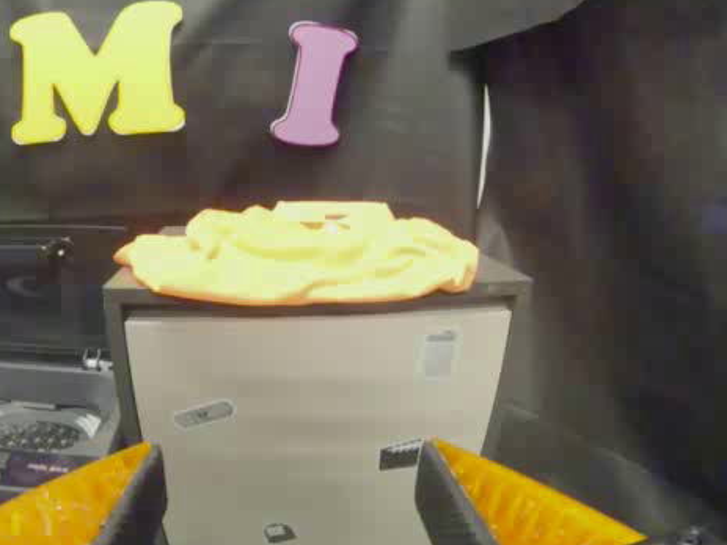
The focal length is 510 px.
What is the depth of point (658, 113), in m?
0.538
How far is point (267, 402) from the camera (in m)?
0.423
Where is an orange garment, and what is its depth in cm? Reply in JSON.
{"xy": [305, 252], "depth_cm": 44.1}
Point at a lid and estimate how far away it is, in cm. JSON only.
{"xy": [18, 275], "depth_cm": 66.1}
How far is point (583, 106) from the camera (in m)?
0.685
